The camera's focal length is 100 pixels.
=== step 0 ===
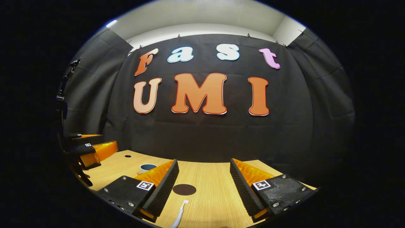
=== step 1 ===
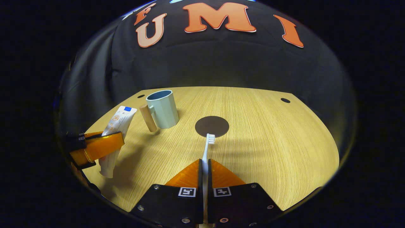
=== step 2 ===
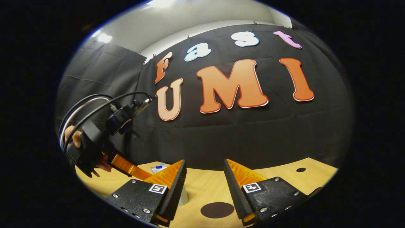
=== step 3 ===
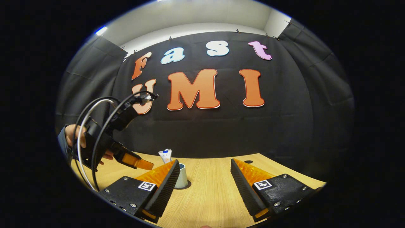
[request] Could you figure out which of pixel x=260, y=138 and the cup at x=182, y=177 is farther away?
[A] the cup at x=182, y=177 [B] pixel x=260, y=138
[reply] [B] pixel x=260, y=138
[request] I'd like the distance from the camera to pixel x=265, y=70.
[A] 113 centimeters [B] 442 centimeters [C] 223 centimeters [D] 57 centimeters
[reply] [D] 57 centimeters
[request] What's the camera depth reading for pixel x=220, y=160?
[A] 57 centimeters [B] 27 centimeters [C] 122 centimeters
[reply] [A] 57 centimeters
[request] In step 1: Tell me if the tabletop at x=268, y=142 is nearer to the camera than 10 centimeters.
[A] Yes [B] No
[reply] [B] No
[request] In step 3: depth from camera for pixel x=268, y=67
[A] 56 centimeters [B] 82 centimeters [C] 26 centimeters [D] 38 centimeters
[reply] [A] 56 centimeters
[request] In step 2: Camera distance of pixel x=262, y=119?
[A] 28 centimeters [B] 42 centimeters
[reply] [B] 42 centimeters
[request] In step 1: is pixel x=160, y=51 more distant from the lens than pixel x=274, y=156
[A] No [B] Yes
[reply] [B] Yes
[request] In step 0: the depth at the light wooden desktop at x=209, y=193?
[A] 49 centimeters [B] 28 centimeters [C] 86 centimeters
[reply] [B] 28 centimeters
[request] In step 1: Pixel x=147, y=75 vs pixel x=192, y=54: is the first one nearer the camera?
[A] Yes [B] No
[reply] [B] No
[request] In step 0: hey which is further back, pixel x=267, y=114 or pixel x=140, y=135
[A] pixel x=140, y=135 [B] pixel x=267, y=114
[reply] [A] pixel x=140, y=135
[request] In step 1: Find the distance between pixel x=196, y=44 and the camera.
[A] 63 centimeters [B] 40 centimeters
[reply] [B] 40 centimeters
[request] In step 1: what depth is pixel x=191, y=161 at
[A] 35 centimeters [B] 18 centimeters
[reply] [B] 18 centimeters
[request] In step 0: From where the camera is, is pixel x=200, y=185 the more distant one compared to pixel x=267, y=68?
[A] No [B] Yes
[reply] [A] No
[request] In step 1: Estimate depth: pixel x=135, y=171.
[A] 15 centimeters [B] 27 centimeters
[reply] [A] 15 centimeters
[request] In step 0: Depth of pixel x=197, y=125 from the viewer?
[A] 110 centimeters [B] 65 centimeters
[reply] [B] 65 centimeters
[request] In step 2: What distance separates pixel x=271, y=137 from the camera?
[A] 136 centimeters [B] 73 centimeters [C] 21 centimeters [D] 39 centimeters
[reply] [D] 39 centimeters
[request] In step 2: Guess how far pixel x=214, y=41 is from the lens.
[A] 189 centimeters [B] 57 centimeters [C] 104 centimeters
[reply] [B] 57 centimeters
